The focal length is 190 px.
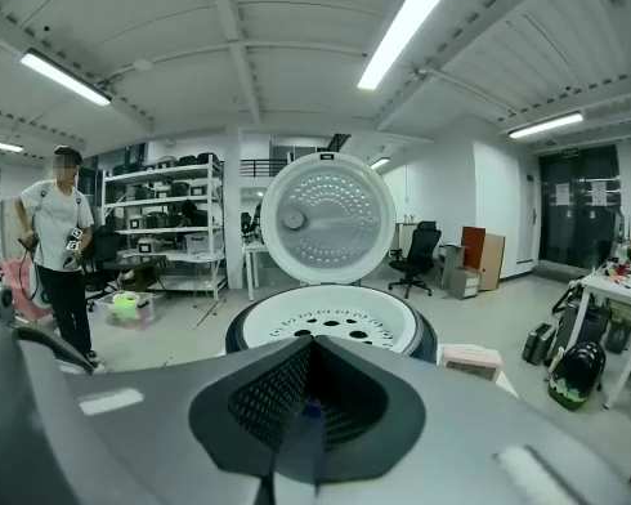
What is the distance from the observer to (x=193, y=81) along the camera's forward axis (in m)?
1.696

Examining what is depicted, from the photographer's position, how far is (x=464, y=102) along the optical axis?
194.0 centimetres

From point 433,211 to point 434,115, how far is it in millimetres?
1753

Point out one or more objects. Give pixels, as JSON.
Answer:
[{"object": "person", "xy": [61, 259]}, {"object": "steamer tray", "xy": [327, 316]}]

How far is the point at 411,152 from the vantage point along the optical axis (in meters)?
3.826

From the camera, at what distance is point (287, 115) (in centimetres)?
274.4

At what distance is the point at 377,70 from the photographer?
1.268 meters

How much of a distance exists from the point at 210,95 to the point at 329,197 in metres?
3.069

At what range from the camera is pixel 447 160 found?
2.853m

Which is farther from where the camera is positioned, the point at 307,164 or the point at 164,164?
the point at 164,164

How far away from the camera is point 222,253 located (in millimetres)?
2605

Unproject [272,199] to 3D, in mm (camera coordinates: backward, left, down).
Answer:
(-372, 86, -106)

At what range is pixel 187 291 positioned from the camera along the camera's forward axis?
9.024ft

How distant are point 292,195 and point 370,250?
0.627ft

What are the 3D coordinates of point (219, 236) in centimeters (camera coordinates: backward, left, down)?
(-294.3, 154.3, -24.8)

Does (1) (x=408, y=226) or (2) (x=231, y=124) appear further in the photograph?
(1) (x=408, y=226)

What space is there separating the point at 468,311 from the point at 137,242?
488.4 cm

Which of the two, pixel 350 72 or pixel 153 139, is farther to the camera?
pixel 153 139
